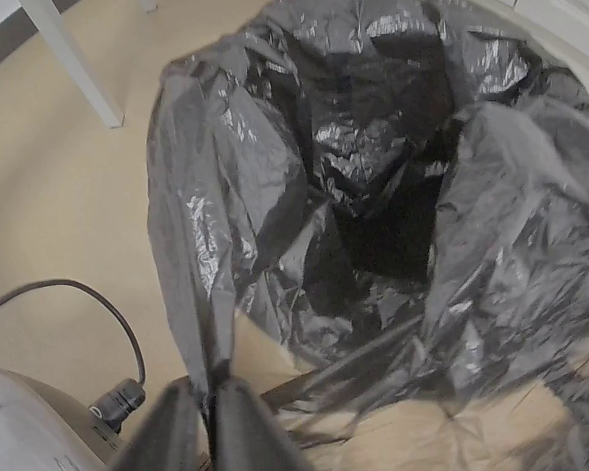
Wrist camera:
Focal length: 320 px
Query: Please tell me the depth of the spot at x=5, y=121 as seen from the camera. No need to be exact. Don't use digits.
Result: Eighteen inches
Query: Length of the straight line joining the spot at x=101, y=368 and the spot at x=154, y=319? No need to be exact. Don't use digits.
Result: Four inches
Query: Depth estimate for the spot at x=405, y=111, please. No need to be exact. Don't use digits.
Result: Eight inches
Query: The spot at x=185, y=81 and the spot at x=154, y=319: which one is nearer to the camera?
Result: The spot at x=185, y=81
